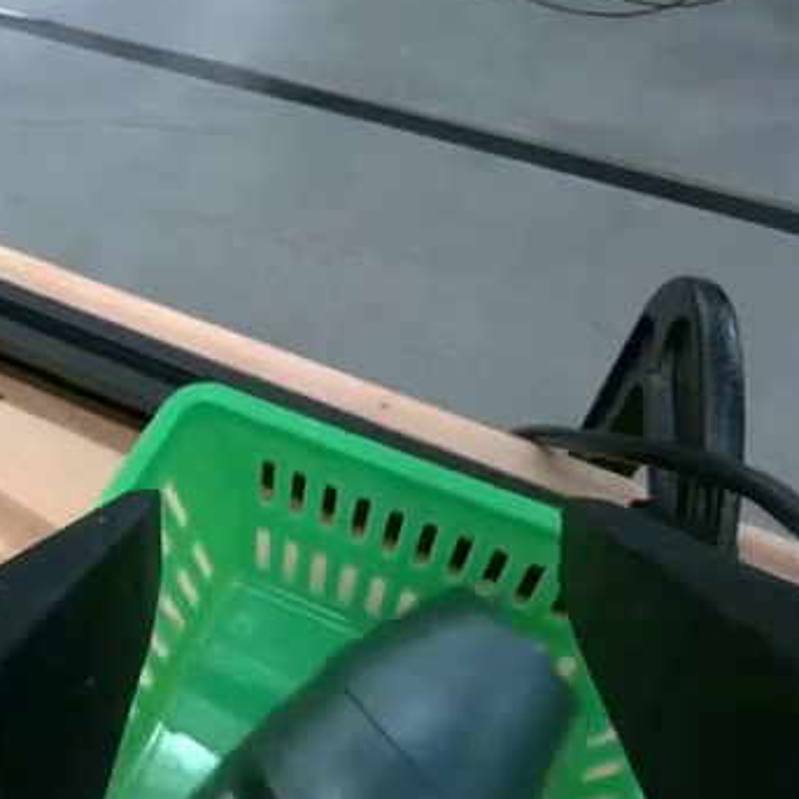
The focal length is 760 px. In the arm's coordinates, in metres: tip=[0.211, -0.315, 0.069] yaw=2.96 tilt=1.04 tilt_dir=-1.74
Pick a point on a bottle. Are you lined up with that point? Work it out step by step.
Bottle: pixel (415, 702)
Where the gripper would land, going straight down: (349, 640)
Gap right in the image ≈ 0.011 m
Gap up in the image ≈ -0.015 m
Image right, in the arm's axes = (cos(yaw), sin(yaw)) = (cos(2.96), sin(2.96)) = (-0.984, 0.181)
Image up, in the arm's axes = (-sin(yaw), cos(yaw)) = (-0.181, -0.984)
Move = gap right · image right + gap up · image up = 0.011 · (-0.984, 0.181) + (-0.015) · (-0.181, -0.984) = (-0.008, 0.017) m
Target = tip + move = (0.211, -0.315) + (-0.008, 0.017) = (0.203, -0.298) m
Length of the move = √((-0.008)² + 0.017²) = 0.019 m
Lined up (within 0.02 m)? 0.019 < 0.02, so yes
